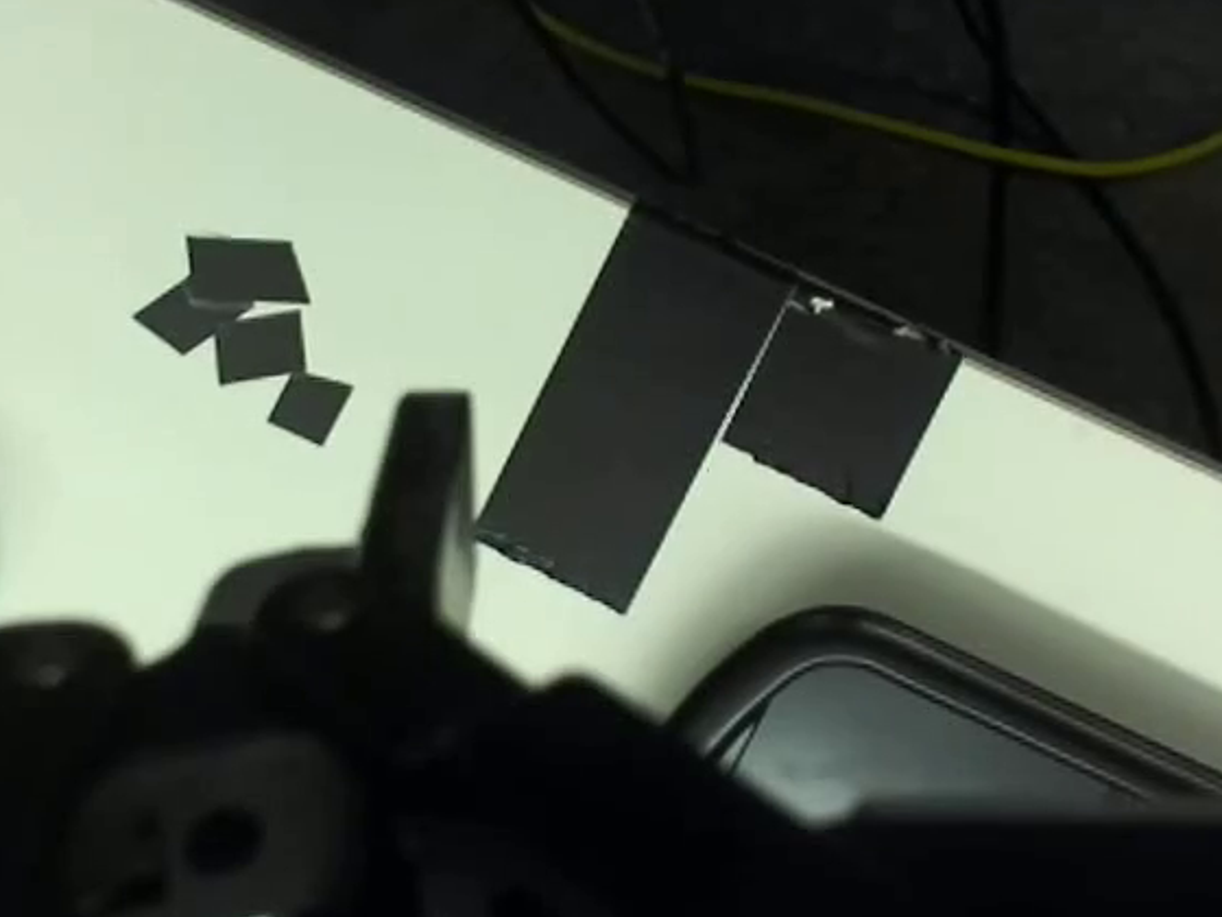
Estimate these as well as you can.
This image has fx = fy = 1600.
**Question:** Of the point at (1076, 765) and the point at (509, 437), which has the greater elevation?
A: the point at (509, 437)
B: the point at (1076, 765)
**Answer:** B

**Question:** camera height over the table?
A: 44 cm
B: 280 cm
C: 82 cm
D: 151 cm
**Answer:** A

